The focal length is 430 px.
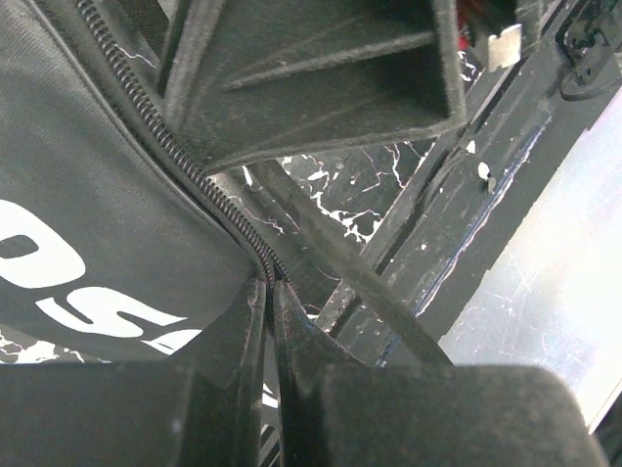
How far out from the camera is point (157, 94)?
118 mm

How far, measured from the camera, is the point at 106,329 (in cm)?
24.3

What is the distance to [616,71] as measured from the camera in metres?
0.455

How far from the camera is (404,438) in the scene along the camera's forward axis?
3.1cm

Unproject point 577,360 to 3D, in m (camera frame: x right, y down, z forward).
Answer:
(0.363, 0.174, 0.606)

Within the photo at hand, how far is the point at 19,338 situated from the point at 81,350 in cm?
3.7

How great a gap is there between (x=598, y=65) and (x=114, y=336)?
0.494 m

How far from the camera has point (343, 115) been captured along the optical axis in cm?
10.8

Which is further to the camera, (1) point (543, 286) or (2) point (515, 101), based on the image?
(1) point (543, 286)

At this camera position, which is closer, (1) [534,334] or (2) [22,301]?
(2) [22,301]

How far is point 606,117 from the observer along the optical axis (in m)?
0.474

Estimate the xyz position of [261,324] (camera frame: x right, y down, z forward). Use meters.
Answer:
(-0.013, 0.023, 0.108)

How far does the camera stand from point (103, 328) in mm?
242

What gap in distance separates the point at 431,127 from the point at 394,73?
0.016 metres

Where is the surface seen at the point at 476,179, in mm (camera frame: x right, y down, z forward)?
(152, -50, 407)

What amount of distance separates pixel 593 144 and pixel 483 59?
18.36 inches

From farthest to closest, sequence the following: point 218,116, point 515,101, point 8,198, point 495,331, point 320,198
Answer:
point 495,331 → point 515,101 → point 320,198 → point 8,198 → point 218,116

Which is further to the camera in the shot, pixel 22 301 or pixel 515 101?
pixel 515 101

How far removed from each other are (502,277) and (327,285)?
222 mm

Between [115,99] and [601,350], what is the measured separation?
0.729m

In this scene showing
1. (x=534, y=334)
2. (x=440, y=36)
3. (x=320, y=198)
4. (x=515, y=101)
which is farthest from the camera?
(x=534, y=334)

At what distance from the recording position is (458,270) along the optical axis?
42.6 centimetres

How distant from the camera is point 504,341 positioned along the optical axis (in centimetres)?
50.3
